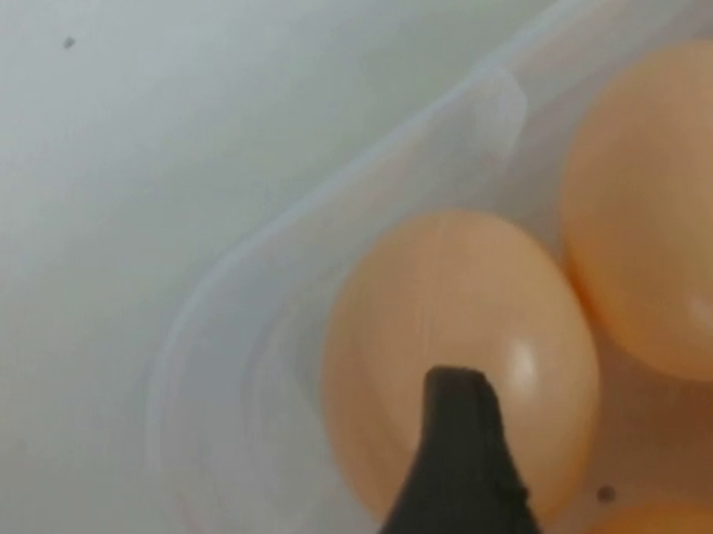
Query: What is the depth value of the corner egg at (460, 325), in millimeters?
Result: Approx. 143 millimeters.
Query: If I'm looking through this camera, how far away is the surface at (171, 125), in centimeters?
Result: Approx. 20.7 centimeters.
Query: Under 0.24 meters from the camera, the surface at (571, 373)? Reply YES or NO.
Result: YES.
